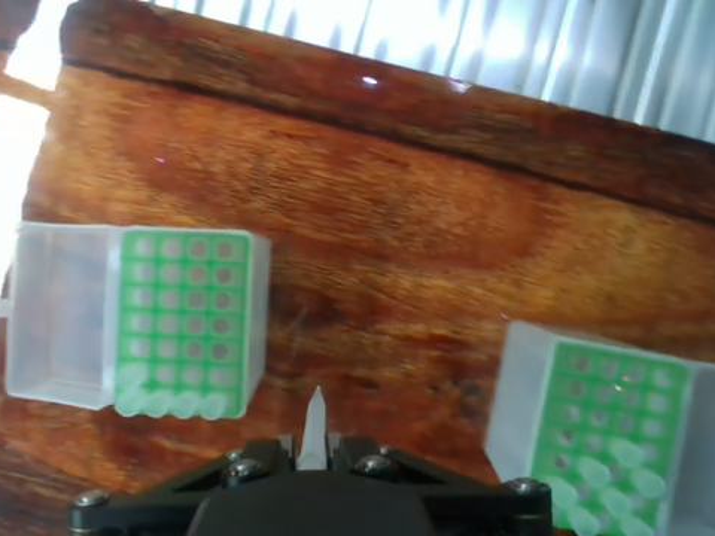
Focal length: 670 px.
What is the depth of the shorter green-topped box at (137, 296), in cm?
44.1
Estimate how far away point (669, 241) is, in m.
0.571
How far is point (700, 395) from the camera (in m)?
0.565
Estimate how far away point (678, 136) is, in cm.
56.7
